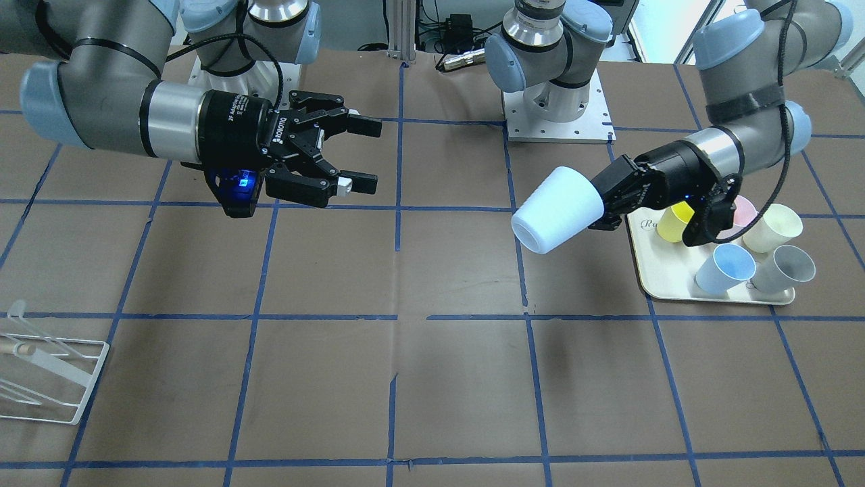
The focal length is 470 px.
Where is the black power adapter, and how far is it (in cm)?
(457, 32), 226.4 cm
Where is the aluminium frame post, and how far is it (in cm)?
(401, 13), 109.2 cm
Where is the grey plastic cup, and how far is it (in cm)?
(788, 266), 89.0 cm
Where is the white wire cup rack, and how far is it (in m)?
(50, 379), 0.766 m
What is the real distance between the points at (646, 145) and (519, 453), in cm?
75.0
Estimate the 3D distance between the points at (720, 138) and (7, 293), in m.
1.154
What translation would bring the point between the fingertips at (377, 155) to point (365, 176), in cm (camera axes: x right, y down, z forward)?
-0.7, 2.9, -3.9
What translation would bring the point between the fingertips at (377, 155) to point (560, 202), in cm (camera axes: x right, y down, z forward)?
20.1, 4.9, 1.7
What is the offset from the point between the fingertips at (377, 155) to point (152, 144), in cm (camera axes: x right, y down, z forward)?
-20.5, 0.2, -6.1
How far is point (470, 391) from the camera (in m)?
0.794
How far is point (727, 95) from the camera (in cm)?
57.4
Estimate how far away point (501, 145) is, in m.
1.061
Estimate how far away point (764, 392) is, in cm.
81.6
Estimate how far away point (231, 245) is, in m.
0.906
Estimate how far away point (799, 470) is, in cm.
75.7
